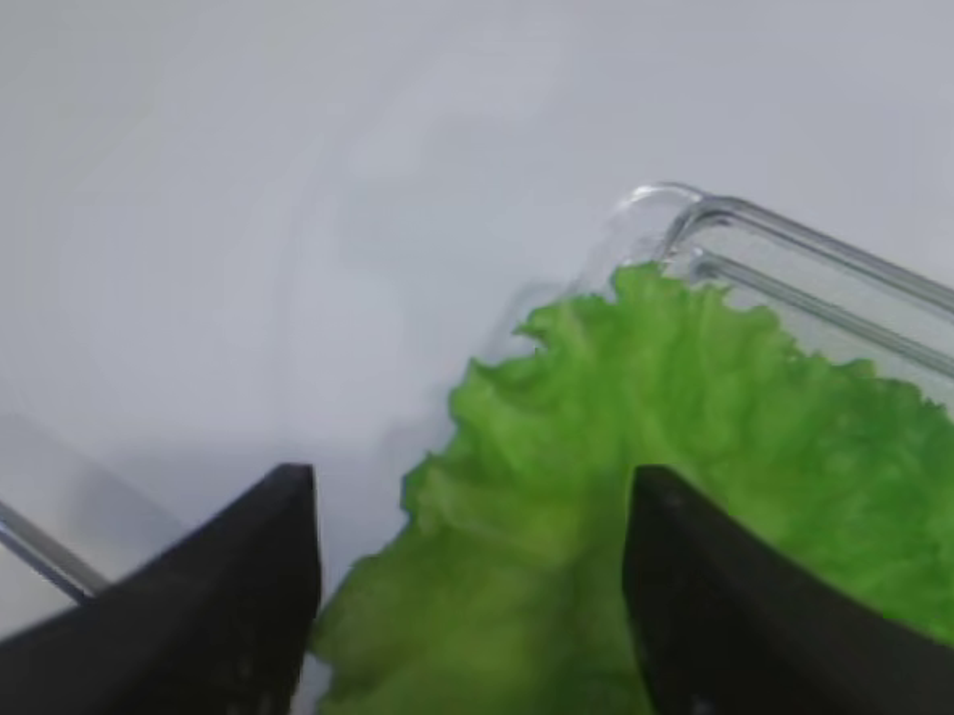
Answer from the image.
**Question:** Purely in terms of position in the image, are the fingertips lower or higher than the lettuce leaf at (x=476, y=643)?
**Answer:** higher

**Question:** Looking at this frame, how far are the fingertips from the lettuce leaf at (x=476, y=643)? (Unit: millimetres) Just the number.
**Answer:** 17

